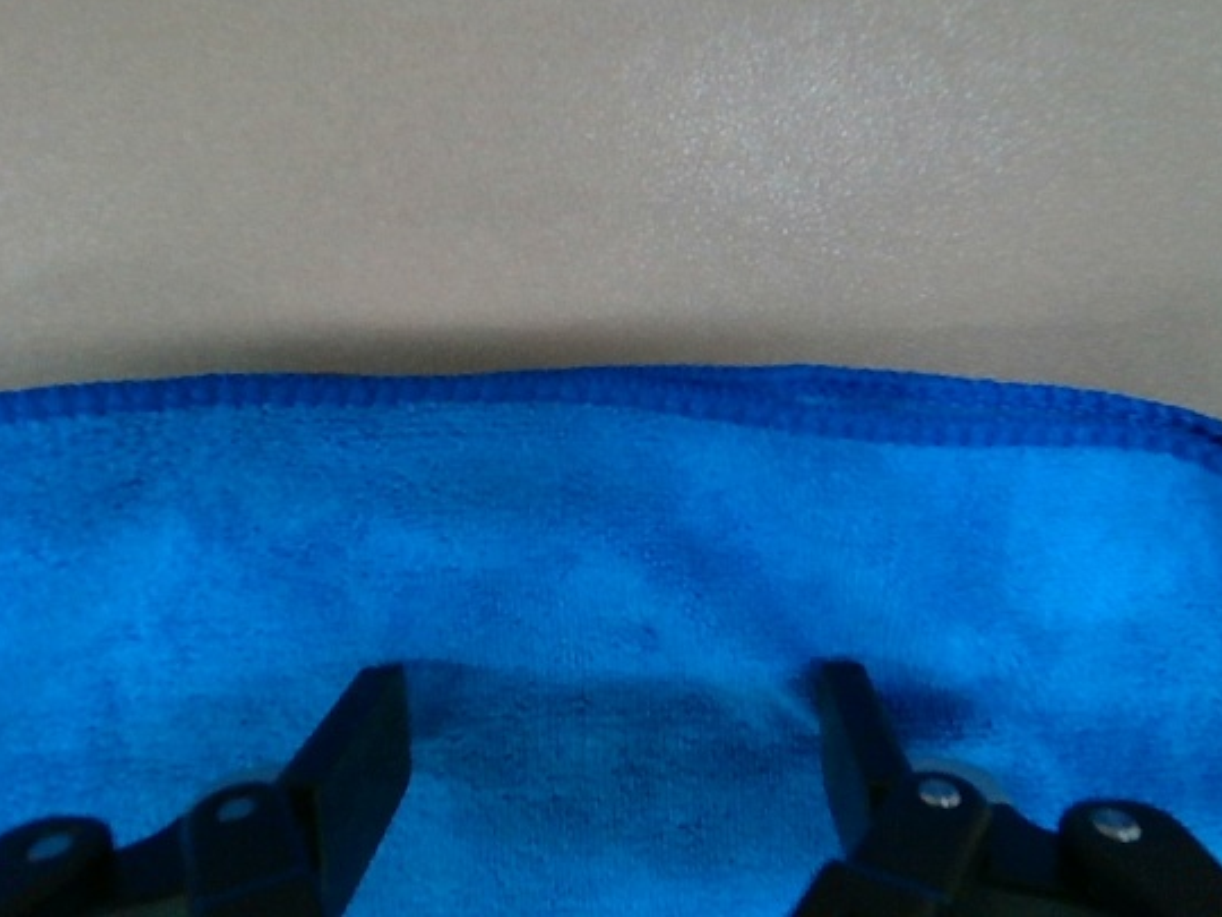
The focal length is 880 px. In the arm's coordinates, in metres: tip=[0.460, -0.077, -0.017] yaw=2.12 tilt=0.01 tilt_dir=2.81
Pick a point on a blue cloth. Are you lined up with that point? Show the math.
Blue cloth: pixel (607, 560)
Spot straight below the gripper: (613, 696)
Gap right in the image ≈ 0.001 m
Gap up in the image ≈ 0.032 m
Image right, in the arm's axes = (cos(yaw), sin(yaw)) = (cos(2.12), sin(2.12)) = (-0.522, 0.853)
Image up, in the arm's axes = (-sin(yaw), cos(yaw)) = (-0.853, -0.522)
Move = gap right * image right + gap up * image up = 0.001 * (-0.522, 0.853) + 0.032 * (-0.853, -0.522) = (-0.028, -0.016) m
New position = tip + move = (0.460, -0.077) + (-0.028, -0.016) = (0.432, -0.093) m
Length of the move = sqrt((-0.028)^2 + (-0.016)^2) = 0.032 m
Lined up (within 0.02 m)? 0.032 >= 0.02, so no
